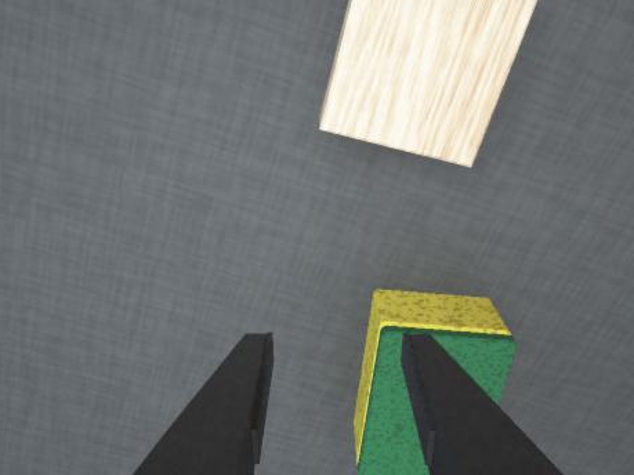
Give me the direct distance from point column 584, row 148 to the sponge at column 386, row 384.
roughly 0.130 m
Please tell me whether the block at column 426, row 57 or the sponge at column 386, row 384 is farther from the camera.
the sponge
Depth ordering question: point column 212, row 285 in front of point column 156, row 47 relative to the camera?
no
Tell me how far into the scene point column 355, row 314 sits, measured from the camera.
roughly 0.232 m
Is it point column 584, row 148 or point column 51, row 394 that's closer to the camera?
point column 584, row 148
